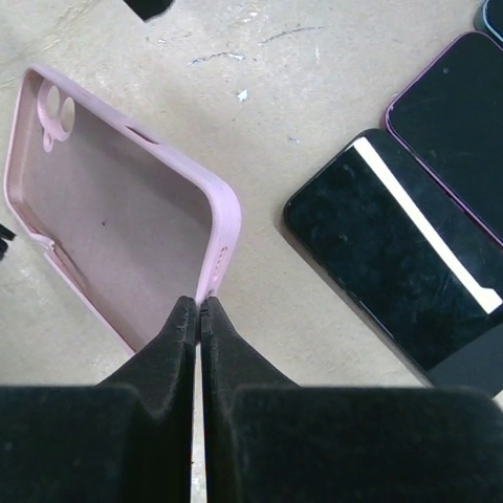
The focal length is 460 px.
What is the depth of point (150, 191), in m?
0.162
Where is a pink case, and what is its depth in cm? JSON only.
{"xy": [128, 214], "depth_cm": 17.3}
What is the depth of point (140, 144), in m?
0.153
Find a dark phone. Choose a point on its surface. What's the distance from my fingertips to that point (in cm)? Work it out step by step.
Where the fingertips would meet: pixel (198, 305), depth ≈ 15.0 cm
Dark phone: pixel (415, 262), depth ≈ 23.2 cm
Forward = object depth − fingertip depth = 23.2 − 15.0 = 8.2 cm
Right of the fingertips ≈ 11.0 cm
Down from the fingertips ≈ -1.4 cm
Distance = √(forward² + right² + down²) = √(8.2² + 11.0² + (-1.4)²) = 13.8 cm
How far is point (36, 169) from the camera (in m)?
0.224
